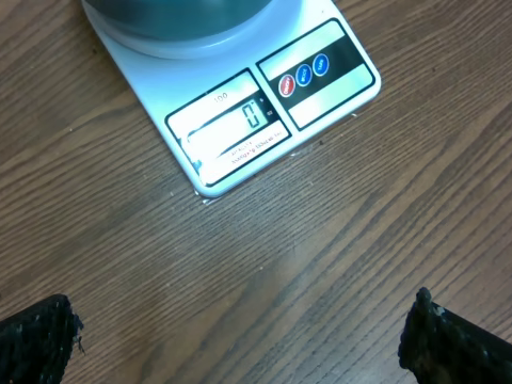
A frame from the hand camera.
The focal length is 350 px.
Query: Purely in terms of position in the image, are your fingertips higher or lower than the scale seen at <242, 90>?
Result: Lower
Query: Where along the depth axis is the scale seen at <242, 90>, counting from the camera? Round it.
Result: 23cm
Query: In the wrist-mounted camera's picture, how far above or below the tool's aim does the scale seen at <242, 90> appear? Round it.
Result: Up: 3cm
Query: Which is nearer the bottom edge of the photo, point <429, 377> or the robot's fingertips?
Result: Point <429, 377>
